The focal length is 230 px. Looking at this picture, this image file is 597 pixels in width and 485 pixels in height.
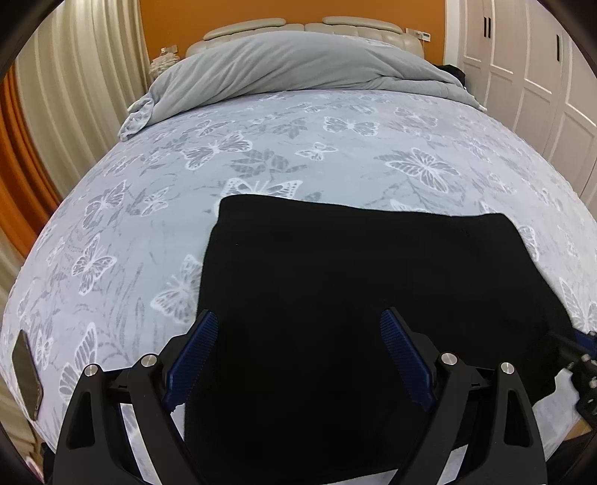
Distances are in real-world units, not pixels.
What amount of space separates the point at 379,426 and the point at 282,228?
0.155m

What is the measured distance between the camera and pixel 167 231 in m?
0.262

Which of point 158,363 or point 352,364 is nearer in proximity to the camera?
point 158,363

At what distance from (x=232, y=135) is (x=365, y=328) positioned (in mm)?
478

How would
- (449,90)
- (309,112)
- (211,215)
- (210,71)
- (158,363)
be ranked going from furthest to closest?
1. (449,90)
2. (210,71)
3. (309,112)
4. (211,215)
5. (158,363)

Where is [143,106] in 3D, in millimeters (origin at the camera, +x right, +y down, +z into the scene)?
(-625, -579, 632)

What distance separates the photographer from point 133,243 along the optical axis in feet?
0.832

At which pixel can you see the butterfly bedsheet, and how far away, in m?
[336, 149], 0.363 m

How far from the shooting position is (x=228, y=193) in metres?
0.304

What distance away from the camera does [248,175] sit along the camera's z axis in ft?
1.081

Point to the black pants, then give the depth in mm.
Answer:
(374, 298), 145 mm

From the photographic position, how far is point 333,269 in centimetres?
15.8

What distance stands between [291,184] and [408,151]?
0.234 m

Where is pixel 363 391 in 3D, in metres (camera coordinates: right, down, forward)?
(0.038, 0.084, 0.115)

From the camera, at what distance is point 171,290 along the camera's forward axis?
20.5 centimetres

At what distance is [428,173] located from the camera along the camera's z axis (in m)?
0.310

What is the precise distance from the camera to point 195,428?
0.310 feet

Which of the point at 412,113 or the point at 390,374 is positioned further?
the point at 412,113

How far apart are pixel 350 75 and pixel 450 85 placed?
0.615m
